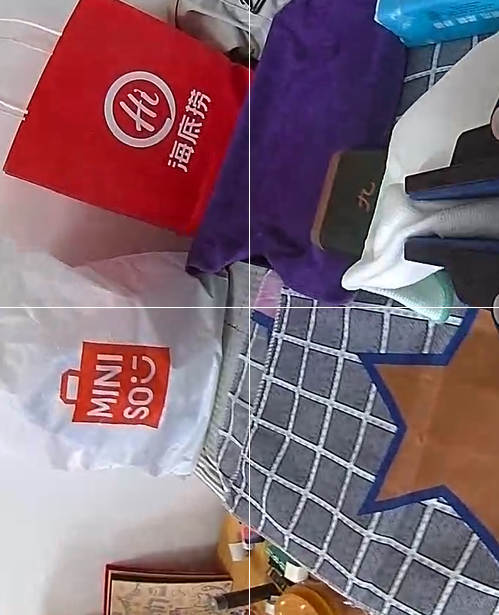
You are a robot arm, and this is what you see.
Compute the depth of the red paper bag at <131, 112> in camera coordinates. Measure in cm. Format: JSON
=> {"value_cm": 43.3}
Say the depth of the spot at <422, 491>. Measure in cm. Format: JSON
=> {"value_cm": 27.6}
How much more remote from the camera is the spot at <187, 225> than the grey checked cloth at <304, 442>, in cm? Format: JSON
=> {"value_cm": 13.4}
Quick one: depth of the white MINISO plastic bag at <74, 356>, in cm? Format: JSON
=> {"value_cm": 36.2}
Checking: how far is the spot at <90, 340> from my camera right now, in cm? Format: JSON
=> {"value_cm": 36.8}
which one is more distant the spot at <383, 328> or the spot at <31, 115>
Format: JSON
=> {"value": "spot at <31, 115>"}
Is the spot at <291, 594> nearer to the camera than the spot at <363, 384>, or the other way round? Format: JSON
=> {"value": "spot at <363, 384>"}
